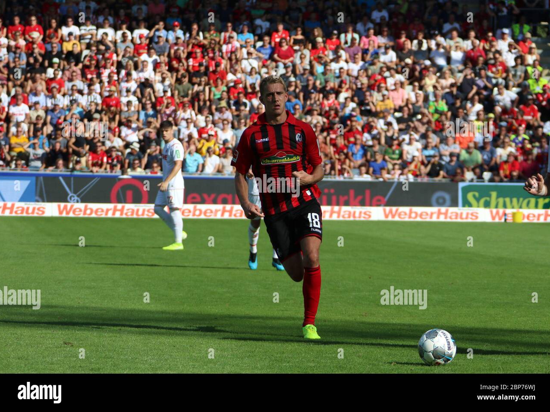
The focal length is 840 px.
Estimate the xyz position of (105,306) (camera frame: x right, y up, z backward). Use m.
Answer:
(-2.00, -1.19, -9.84)

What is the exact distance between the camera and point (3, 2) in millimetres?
30518

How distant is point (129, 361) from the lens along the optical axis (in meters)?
6.72

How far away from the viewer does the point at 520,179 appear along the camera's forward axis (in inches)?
1068

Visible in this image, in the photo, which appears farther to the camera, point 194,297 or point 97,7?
point 97,7

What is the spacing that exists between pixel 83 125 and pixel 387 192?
31.8ft

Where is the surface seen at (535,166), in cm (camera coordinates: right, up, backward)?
(858, 130, -2750)

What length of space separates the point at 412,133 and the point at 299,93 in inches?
161

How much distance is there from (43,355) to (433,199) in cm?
2060

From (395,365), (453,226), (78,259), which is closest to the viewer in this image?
(395,365)

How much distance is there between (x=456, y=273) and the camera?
45.3 ft

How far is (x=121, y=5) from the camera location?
1221 inches

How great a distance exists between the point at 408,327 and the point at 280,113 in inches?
103

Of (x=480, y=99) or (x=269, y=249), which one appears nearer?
(x=269, y=249)

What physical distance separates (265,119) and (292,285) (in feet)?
14.2

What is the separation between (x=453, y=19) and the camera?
106 feet

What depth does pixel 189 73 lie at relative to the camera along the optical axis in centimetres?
2904

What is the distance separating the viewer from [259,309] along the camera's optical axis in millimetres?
9821

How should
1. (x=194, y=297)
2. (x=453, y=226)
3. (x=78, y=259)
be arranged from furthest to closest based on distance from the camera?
(x=453, y=226) → (x=78, y=259) → (x=194, y=297)

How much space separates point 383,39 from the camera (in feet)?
103

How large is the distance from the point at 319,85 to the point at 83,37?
839cm

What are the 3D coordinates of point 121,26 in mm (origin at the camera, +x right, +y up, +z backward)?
(-5410, 6345, -29432)

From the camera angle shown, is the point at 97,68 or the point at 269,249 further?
the point at 97,68
